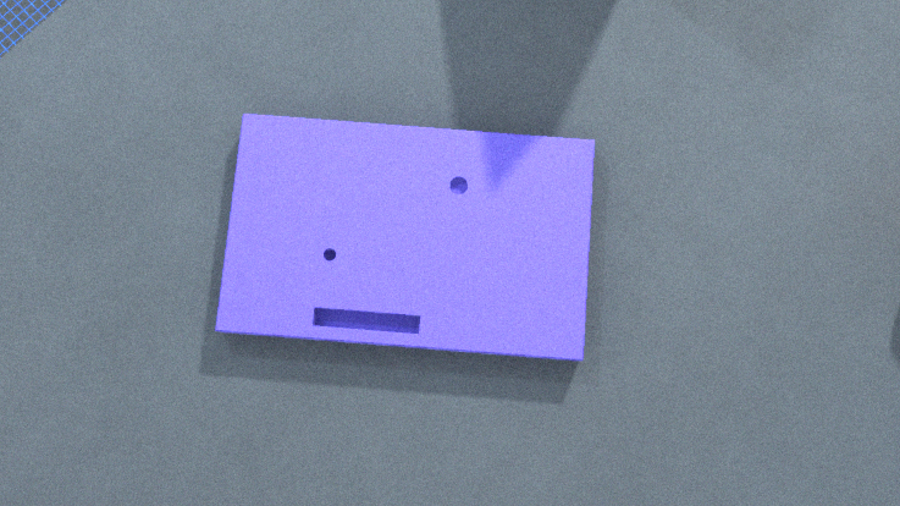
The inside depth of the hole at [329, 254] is 6 millimeters.
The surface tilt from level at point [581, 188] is 0°.
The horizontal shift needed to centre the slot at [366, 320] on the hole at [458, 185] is 67 millimeters.
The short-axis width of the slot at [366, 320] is 7 millimeters.
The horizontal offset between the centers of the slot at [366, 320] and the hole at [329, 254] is 31 millimeters.
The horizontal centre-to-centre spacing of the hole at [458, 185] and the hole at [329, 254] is 60 millimeters.
